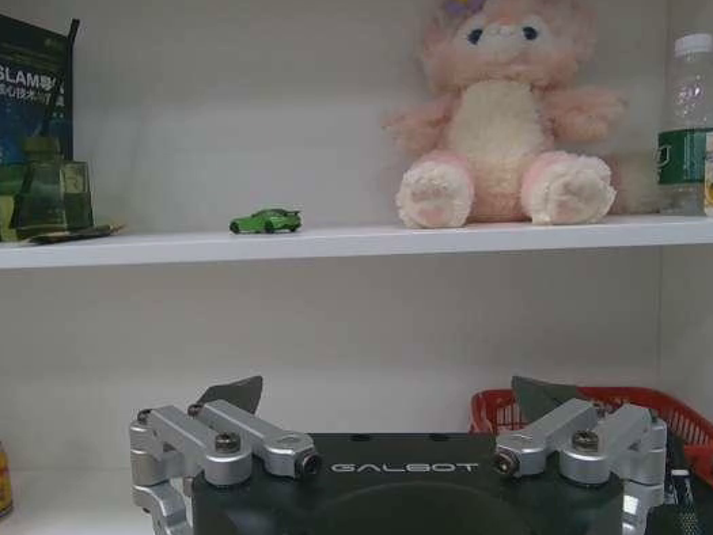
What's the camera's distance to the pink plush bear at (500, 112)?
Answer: 21.6 in
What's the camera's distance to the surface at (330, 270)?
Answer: 28.0 in
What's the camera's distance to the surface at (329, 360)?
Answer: 28.6 in
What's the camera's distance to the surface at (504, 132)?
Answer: 21.2 in
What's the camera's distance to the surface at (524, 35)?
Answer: 21.6 in
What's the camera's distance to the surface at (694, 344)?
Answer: 23.9 in
